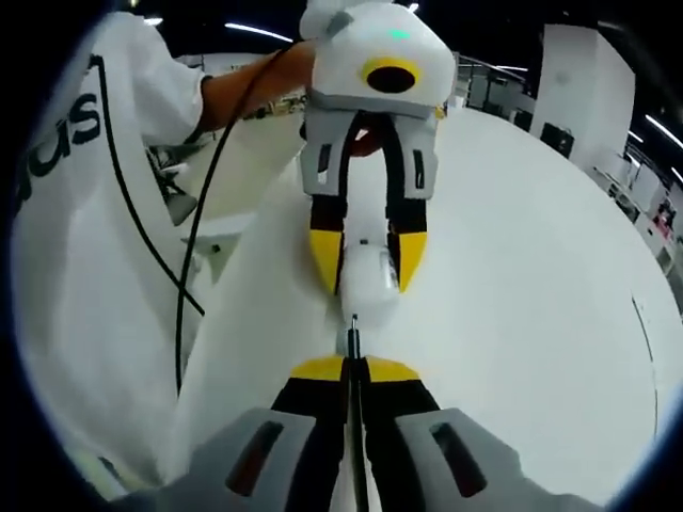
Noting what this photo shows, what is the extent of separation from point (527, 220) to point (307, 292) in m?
0.302

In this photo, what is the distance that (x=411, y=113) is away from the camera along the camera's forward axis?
0.390 feet

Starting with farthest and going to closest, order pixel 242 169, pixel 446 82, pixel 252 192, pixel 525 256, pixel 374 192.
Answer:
1. pixel 242 169
2. pixel 252 192
3. pixel 374 192
4. pixel 525 256
5. pixel 446 82

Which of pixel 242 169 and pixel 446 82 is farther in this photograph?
pixel 242 169

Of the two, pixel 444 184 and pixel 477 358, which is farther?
pixel 444 184

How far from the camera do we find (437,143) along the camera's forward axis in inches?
17.18

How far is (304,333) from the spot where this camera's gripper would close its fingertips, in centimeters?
4.8

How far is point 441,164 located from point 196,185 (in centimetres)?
245.5

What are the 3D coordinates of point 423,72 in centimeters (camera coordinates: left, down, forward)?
(-3.2, -8.9, 7.5)

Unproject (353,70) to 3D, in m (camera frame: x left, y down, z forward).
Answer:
(0.000, -0.091, 0.080)

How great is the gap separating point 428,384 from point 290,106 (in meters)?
5.050

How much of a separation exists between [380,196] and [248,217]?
25.0cm

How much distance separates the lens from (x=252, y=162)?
7.208 feet

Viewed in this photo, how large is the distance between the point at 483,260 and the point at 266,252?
20.5cm

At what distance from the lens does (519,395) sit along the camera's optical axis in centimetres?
10.5

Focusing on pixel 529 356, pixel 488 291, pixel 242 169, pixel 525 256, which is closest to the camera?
pixel 529 356

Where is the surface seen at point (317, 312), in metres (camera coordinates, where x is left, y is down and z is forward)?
(0.026, 0.037, 0.156)

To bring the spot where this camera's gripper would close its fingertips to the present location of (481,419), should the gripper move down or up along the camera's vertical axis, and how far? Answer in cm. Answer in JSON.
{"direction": "down", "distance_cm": 4.5}

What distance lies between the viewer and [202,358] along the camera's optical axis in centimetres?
12.3

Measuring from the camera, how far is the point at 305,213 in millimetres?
236

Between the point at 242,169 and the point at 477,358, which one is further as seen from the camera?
the point at 242,169

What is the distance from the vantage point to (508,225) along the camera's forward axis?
23.4 centimetres

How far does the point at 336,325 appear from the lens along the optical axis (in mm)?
149

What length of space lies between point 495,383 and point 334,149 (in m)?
0.188

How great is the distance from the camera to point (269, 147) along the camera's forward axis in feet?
8.284

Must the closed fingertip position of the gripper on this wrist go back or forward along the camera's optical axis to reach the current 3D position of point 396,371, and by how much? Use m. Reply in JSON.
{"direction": "back", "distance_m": 0.040}

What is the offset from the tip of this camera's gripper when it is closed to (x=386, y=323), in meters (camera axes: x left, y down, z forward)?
(-0.011, -0.012, 0.022)
